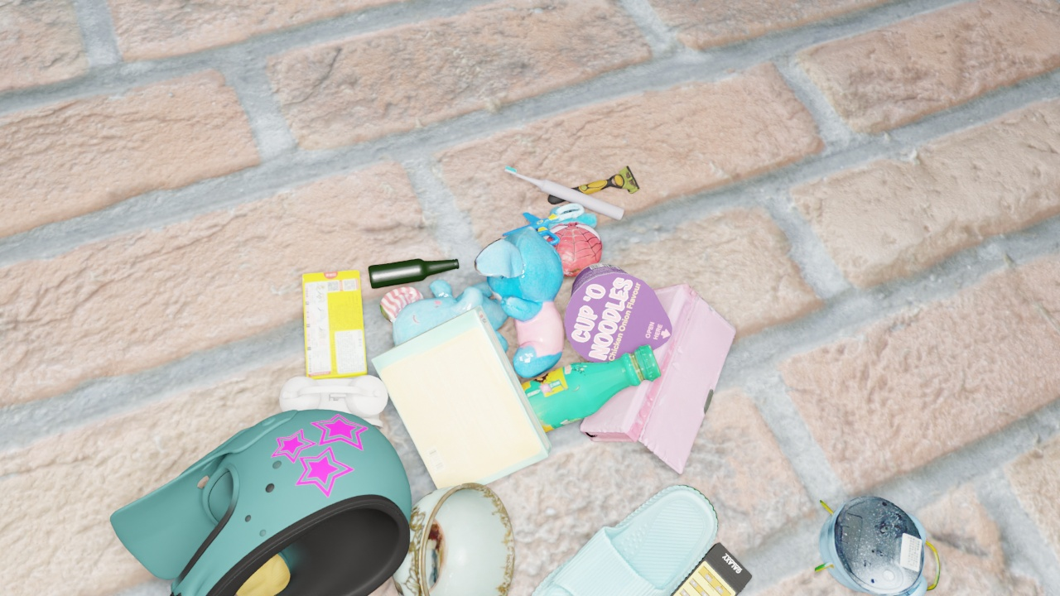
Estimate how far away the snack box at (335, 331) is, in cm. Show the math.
Edge pixels: (329, 272), (336, 378)
Physical span across the line of sight ≈ 13.9 cm
Apparent span = √((336 - 329)² + (378 - 272)²) = 106 px
Focal length ≈ 760 px
Depth = focal length × physical span / apparent span = 760 × 13.9 / 106 = 99.7 cm
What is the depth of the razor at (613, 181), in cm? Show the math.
Edge pixels: (551, 204), (632, 173)
Physical span across the line of sight ≈ 13.2 cm
Apparent span = √((632 - 551)² + (204 - 173)²) = 87 px
Depth = focal length × physical span / apparent span = 760 × 13.2 / 87 = 115.3 cm
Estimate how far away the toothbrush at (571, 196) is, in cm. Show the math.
Edge pixels: (504, 170), (623, 215)
Physical span across the line of sight ≈ 18.6 cm
Apparent span = √((623 - 504)² + (215 - 170)²) = 127 px
Depth = focal length × physical span / apparent span = 760 × 18.6 / 127 = 111.3 cm
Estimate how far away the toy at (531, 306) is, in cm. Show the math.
Edge pixels: (506, 233), (557, 363)
Physical span across the line of sight ≈ 17.4 cm
Apparent span = √((557 - 506)² + (363 - 233)²) = 140 px
Depth = focal length × physical span / apparent span = 760 × 17.4 / 140 = 94.5 cm
